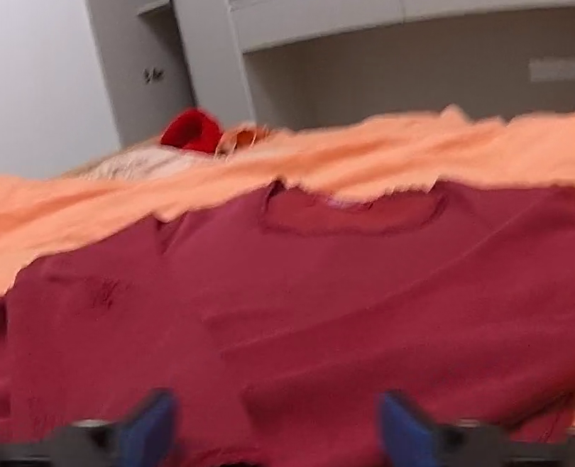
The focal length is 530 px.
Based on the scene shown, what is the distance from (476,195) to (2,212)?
65.7 cm

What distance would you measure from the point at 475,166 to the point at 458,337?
1.142ft

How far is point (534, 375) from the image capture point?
0.18 meters

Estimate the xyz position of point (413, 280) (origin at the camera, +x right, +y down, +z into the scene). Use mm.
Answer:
(72, 26, 292)

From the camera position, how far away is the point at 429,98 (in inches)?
90.09

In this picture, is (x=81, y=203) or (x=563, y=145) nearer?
(x=563, y=145)

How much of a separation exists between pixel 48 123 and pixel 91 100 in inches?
9.56

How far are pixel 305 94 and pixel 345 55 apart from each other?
269 millimetres

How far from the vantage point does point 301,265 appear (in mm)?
357

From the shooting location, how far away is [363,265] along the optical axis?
13.34 inches

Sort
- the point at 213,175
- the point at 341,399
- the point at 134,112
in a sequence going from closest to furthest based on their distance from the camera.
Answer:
the point at 341,399 < the point at 213,175 < the point at 134,112

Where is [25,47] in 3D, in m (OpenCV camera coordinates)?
(-1.064, -0.781, 1.870)

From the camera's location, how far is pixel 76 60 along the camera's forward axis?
207.6 centimetres

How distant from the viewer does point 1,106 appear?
1815 mm

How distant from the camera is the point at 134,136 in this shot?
7.716 feet

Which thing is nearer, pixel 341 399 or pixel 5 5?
pixel 341 399

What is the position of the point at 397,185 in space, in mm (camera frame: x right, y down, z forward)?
(106, -47, 500)

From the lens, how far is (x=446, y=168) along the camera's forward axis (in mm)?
530

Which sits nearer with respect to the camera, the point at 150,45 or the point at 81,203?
the point at 81,203

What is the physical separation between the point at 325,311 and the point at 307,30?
1.84 m

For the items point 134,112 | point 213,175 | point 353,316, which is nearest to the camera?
point 353,316

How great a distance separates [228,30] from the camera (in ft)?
6.81

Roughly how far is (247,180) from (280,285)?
34.7cm
